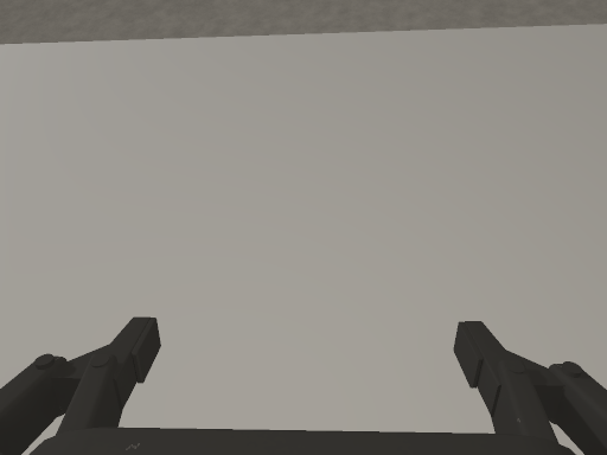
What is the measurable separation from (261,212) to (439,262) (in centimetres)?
9.1

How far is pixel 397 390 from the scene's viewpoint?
0.554ft

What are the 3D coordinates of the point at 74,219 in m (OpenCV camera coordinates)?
(-0.127, -0.004, 0.236)

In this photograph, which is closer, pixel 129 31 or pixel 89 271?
pixel 89 271

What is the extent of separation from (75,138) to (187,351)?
16.7 cm

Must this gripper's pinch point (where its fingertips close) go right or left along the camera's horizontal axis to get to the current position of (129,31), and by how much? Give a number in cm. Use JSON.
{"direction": "left", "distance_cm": 80.3}

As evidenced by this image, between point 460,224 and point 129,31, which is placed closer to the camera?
point 460,224

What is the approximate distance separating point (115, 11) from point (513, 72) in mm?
2307

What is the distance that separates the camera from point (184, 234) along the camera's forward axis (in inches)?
8.70

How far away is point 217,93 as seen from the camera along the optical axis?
274 millimetres

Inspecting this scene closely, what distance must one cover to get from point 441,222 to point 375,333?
0.210ft

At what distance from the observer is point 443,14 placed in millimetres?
1730

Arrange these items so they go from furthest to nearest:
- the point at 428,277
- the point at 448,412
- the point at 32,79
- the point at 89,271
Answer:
1. the point at 32,79
2. the point at 89,271
3. the point at 428,277
4. the point at 448,412

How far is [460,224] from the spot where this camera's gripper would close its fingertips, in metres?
0.10

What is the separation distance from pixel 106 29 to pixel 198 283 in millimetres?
2219

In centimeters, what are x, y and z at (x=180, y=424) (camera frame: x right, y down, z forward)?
(-5.0, 8.0, 17.3)

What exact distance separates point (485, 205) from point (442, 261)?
0.04 metres

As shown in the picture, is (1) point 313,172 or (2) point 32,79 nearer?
(1) point 313,172

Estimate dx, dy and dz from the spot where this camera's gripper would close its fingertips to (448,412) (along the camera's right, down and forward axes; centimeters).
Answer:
(5.4, 3.6, 2.3)

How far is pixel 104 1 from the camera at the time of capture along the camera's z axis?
6.987ft

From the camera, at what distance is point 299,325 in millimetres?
188

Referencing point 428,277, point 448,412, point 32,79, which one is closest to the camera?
point 448,412

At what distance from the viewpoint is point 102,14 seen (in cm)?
207.0

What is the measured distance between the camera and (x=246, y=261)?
0.21m

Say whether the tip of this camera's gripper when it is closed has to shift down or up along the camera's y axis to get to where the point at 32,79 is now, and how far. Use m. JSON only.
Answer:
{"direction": "up", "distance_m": 0.141}

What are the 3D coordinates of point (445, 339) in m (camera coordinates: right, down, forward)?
(0.059, 0.046, 0.176)

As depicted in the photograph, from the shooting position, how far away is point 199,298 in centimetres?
20.1
